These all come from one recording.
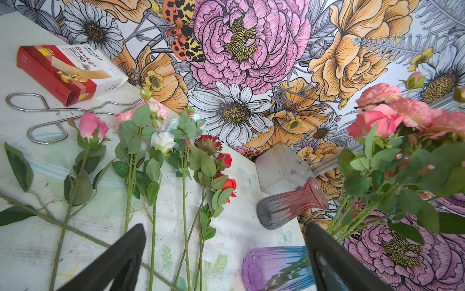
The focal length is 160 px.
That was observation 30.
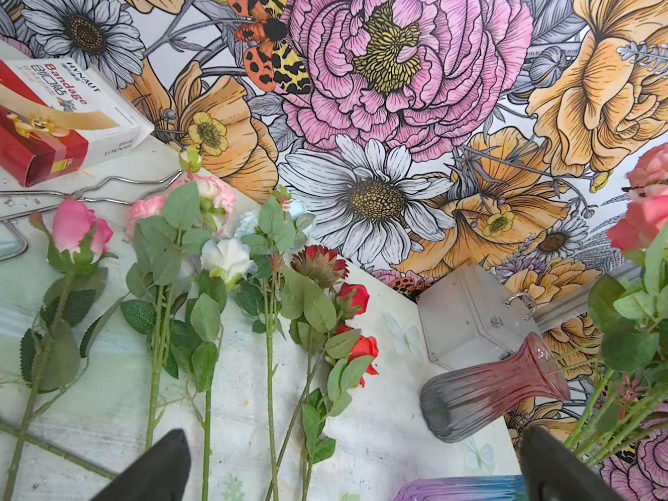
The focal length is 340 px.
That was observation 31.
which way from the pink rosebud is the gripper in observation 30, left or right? right
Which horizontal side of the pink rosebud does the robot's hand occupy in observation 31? right
